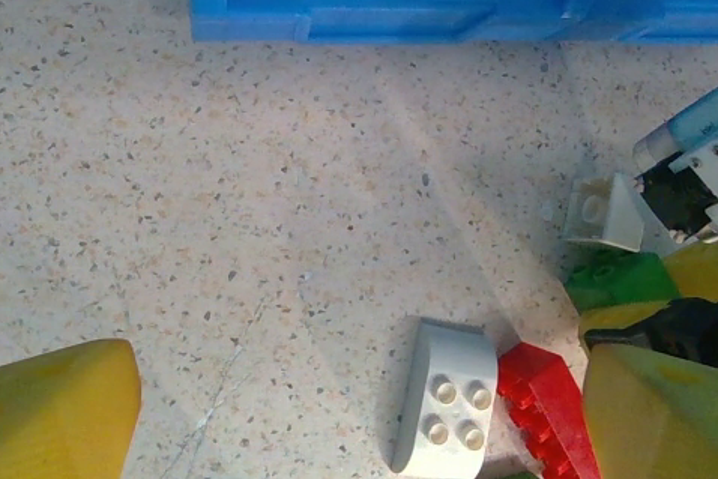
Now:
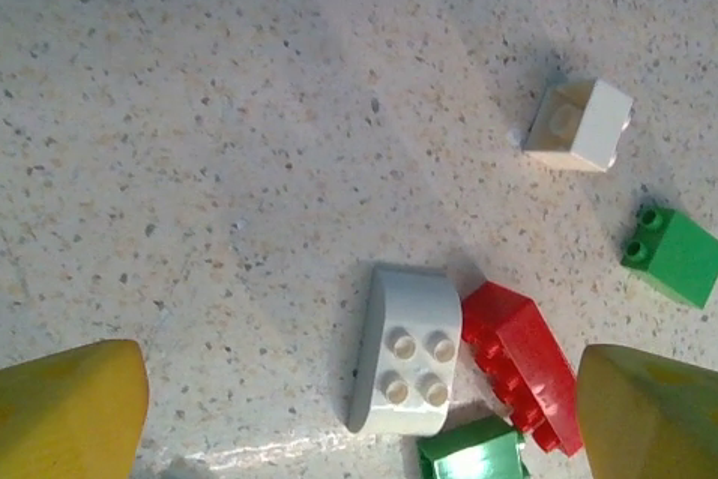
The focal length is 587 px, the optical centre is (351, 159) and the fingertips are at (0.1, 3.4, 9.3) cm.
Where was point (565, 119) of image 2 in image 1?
[594, 209]
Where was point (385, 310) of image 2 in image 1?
[429, 358]
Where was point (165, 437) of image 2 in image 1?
[231, 462]
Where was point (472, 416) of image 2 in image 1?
[506, 471]
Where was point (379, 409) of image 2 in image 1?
[421, 450]
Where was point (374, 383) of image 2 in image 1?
[418, 425]
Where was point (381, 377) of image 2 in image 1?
[424, 420]
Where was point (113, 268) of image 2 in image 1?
[199, 306]
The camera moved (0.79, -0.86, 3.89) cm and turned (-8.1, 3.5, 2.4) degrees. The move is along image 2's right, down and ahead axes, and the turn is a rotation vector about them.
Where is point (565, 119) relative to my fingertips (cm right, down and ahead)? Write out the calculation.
Match in image 1: (594, 209)
Lens distortion: too large to triangulate
Depth by eye ≈ 23.1 cm
Right of the camera = (x - centre x) × depth / focal length = (565 - 351) × 23.1 / 587 = 8.4 cm
Down from the camera = (y - centre y) × depth / focal length = (119 - 159) × 23.1 / 587 = -1.6 cm
Offset = (right, down, depth) - fingertips = (8.4, -1.6, 23.1) - (0.1, 3.4, 9.3) = (8.3, -5.0, 13.8) cm
Would closing now pinch that exact spot? no
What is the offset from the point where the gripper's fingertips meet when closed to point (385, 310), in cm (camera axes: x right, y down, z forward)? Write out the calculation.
Match in image 1: (429, 358)
Lens distortion: small
With the camera's turn undone = (429, 358) rotated by (8.1, -3.5, -2.4) degrees = (397, 266)
Disparity in y = 266 - 310 = -44 px
Pixels from centre = 266 - 159 = 107 px
Depth = (focal length × move down - pixels from centre × move ahead) / disparity = (587 × (-0.86) - 107 × 3.89) / (-44) = (-504.82 - 416.23) / (-44) = -921.05 / (-44) = 20.9 cm
Right of the camera = (x - centre x) × depth / focal length = (385 - 351) × 20.9 / 587 = 1.2 cm
Down from the camera = (y - centre y) × depth / focal length = (310 - 159) × 20.9 / 587 = 5.4 cm
Offset = (right, down, depth) - fingertips = (1.2, 5.4, 20.9) - (0.1, 3.4, 9.3) = (1.1, 2.0, 11.6) cm
Would closing now pinch that exact spot? no
